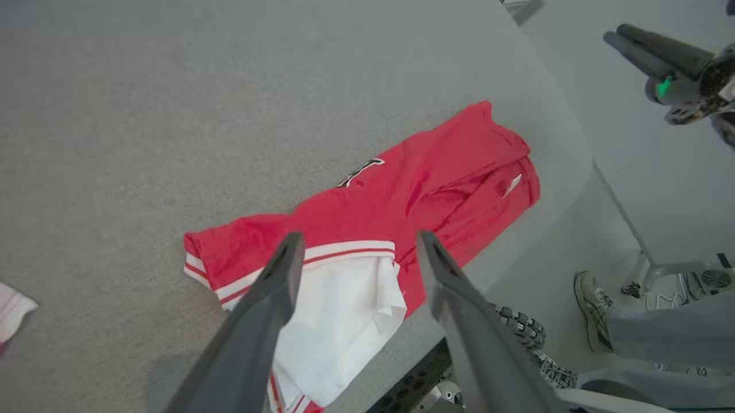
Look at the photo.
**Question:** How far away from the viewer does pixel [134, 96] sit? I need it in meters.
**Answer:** ~0.232 m

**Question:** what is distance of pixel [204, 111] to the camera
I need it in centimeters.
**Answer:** ~25.5 cm

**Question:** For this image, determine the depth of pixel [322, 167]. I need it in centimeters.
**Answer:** ~29.8 cm

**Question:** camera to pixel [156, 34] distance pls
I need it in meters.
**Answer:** ~0.257 m

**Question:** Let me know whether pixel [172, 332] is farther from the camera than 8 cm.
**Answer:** Yes

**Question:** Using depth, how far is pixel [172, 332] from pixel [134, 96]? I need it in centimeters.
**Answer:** ~19.9 cm

